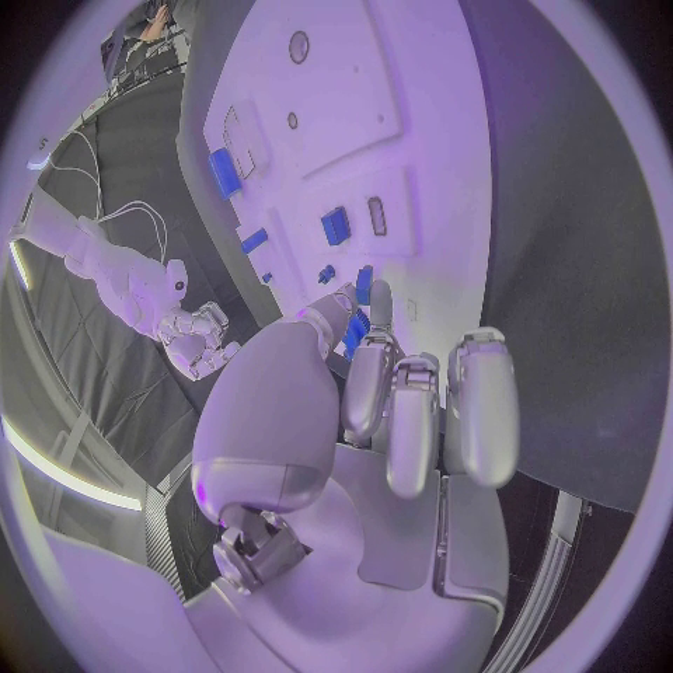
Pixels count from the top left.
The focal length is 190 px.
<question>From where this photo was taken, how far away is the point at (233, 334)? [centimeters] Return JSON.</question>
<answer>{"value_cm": 119.5}</answer>
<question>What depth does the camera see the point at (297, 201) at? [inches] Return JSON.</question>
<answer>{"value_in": 7.2}</answer>
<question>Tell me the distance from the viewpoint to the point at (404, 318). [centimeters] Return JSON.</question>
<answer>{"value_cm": 17.9}</answer>
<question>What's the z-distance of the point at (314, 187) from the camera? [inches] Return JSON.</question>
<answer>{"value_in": 6.2}</answer>
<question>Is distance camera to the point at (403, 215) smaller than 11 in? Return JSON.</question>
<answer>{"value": true}</answer>
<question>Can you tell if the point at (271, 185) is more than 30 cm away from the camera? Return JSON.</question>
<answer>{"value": false}</answer>
